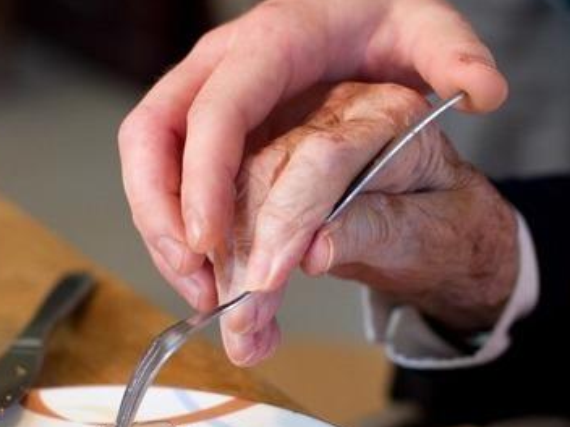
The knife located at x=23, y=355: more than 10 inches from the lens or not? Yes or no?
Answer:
yes
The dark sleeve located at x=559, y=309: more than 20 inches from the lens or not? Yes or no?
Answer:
yes
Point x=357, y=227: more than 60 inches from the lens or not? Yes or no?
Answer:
no
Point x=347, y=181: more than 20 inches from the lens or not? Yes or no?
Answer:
yes
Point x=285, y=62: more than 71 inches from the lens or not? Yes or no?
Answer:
no
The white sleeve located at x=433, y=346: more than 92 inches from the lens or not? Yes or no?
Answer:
no
